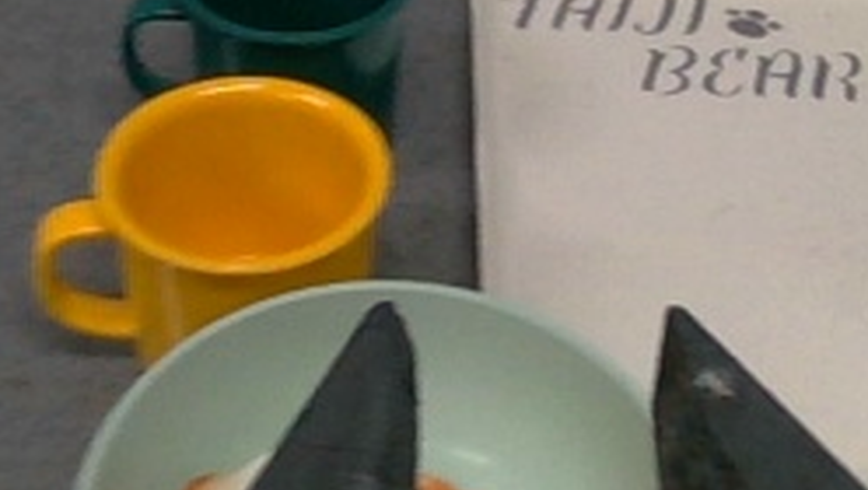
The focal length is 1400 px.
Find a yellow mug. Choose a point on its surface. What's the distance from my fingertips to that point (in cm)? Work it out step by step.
Where the fingertips would meet: at (524, 351), depth ≈ 10.2 cm
Yellow mug: at (239, 183), depth ≈ 39.1 cm
Forward = object depth − fingertip depth = 39.1 − 10.2 = 28.9 cm
Right of the fingertips ≈ -5.0 cm
Down from the fingertips ≈ 0.6 cm
Straight-line distance = √(forward² + right² + down²) = √(28.9² + (-5.0)² + 0.6²) = 29.3 cm
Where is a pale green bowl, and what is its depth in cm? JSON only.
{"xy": [537, 425], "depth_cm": 33.5}
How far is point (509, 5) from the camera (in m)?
0.546
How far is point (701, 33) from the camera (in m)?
0.535
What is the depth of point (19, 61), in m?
0.520
